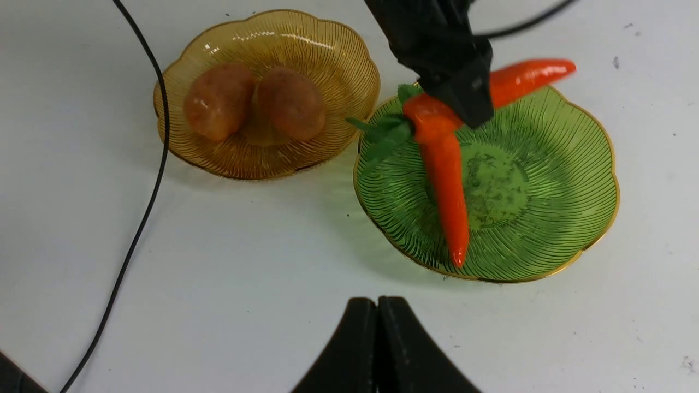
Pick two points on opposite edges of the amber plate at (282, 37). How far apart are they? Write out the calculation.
True size ≈ 23.9 cm
Edges: (168, 103), (380, 85)
Size in the image = √((380 - 168)² + (103 - 85)²) = 213 px
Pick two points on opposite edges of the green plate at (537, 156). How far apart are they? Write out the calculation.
True size ≈ 23.2 cm
Edges: (378, 228), (613, 164)
Size in the image = √((613 - 378)² + (228 - 164)²) = 244 px
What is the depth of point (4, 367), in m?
0.45
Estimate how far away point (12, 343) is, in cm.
46.4
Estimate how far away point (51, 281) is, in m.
0.49
